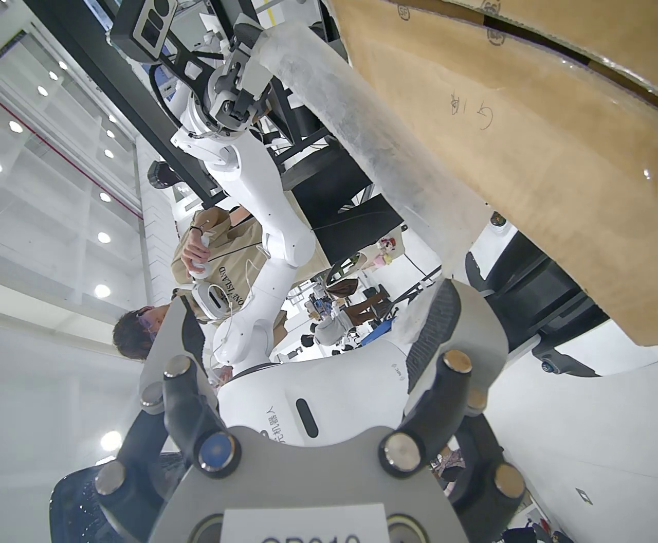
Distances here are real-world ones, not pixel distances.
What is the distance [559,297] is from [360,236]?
2.075ft

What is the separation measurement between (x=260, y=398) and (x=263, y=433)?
2.22 inches

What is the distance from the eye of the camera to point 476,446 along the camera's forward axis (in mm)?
64

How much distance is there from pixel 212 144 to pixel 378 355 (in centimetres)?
49.2

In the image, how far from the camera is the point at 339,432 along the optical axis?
41.9cm

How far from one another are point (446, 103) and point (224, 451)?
21.3cm

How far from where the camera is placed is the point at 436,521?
4.7 centimetres

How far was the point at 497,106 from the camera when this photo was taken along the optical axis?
0.126 m

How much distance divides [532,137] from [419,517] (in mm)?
167

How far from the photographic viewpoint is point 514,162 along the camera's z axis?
14.0cm

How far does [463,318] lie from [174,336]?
10.3 cm

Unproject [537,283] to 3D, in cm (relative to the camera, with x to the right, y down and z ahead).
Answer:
(62.1, 3.5, 66.9)

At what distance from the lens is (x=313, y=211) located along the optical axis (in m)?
0.935

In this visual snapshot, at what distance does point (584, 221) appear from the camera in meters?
0.120

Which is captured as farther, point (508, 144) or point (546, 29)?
point (508, 144)

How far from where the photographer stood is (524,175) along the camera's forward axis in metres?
0.139

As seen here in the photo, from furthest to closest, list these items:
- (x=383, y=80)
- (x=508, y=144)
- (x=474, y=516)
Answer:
(x=383, y=80)
(x=508, y=144)
(x=474, y=516)

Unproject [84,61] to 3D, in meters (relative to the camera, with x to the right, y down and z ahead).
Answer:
(-0.432, -0.386, 0.398)

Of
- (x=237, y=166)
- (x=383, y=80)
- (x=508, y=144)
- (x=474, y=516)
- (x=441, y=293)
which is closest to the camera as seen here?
(x=474, y=516)

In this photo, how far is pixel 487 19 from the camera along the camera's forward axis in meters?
0.102

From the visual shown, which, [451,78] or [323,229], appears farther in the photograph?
[323,229]

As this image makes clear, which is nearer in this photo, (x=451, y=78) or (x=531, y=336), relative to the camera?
(x=451, y=78)

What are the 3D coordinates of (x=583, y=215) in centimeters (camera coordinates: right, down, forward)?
(13.9, -3.0, 11.9)
